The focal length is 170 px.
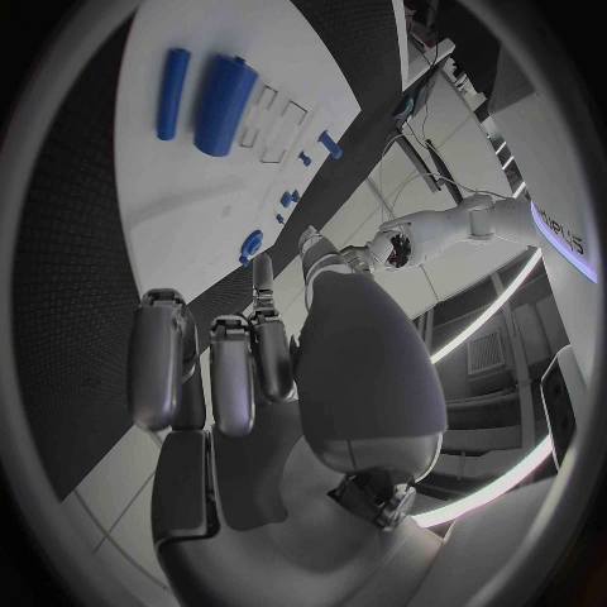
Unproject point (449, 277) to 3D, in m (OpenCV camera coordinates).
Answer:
(1.310, -0.177, 1.135)

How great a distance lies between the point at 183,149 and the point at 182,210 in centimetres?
6.4

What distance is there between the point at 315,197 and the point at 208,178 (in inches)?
18.79

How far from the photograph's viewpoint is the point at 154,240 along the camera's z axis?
14.5 centimetres

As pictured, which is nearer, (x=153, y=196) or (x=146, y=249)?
(x=153, y=196)

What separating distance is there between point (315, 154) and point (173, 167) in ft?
0.865

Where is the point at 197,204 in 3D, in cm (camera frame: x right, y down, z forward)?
(-11.7, -9.2, 16.7)

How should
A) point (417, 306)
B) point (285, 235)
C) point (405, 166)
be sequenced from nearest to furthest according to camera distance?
point (285, 235) < point (405, 166) < point (417, 306)

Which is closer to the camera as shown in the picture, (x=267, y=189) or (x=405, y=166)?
(x=267, y=189)

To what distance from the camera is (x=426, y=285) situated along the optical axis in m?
1.305

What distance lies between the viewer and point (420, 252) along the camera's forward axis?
0.344 meters

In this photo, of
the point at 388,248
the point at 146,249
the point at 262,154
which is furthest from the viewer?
the point at 388,248

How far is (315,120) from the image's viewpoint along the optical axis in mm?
198

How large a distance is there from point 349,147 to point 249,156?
391 mm

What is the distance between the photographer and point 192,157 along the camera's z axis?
11.5 centimetres

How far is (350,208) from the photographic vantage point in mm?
1485

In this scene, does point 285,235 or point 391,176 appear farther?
point 391,176

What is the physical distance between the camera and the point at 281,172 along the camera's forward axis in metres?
0.255

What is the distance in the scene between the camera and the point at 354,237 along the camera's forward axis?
161.2 centimetres

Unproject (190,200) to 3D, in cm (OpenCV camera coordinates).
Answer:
(-11.8, -9.0, 15.3)

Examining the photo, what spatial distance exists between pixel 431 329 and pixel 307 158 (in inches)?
140.50

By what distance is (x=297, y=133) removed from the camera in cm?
19.8

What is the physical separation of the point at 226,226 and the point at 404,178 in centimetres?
149.9
